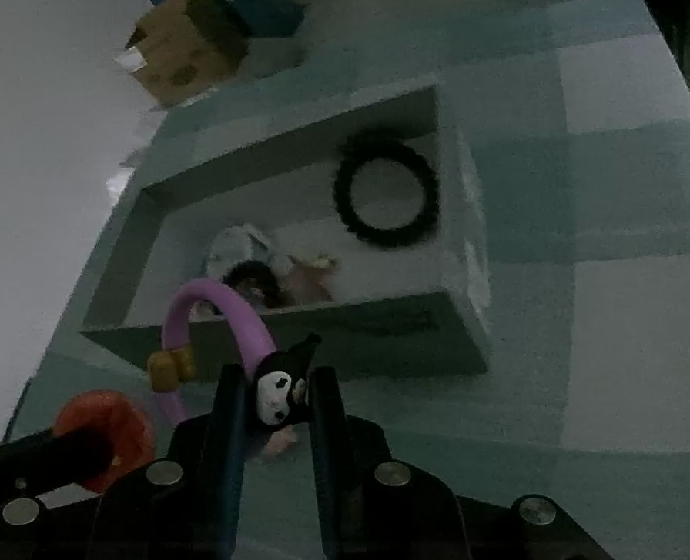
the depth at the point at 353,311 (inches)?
5.6

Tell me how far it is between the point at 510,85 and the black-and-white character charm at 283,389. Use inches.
8.5

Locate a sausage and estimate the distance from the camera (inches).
Not in frame

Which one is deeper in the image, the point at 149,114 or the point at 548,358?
point at 149,114

